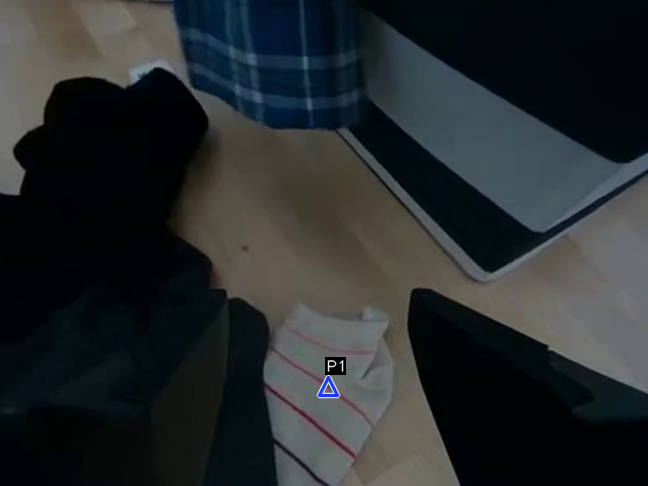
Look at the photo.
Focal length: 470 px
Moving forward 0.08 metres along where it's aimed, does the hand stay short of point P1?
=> yes
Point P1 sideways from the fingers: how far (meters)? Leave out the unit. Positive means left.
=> -0.021
